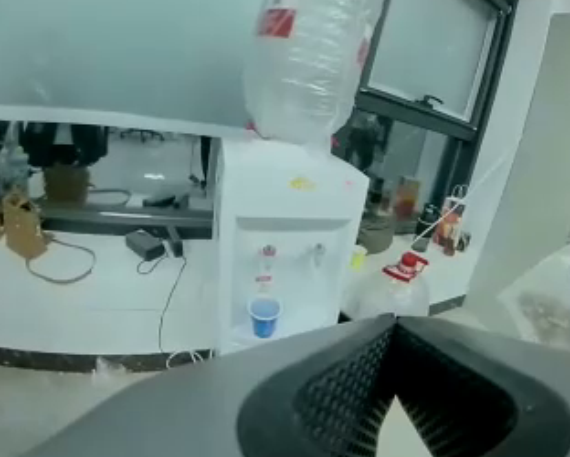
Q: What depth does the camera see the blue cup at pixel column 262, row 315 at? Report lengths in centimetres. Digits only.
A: 64.7
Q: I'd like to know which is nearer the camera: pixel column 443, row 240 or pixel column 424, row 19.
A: pixel column 424, row 19
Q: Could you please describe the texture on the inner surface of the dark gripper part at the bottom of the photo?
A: It has a textured pattern of small, closely spaced bumps or holes.
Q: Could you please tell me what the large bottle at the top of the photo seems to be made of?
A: Clear plastic
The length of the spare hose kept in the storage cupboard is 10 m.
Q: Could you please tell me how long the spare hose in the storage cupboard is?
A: 10 m
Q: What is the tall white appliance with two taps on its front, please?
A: A water dispenser
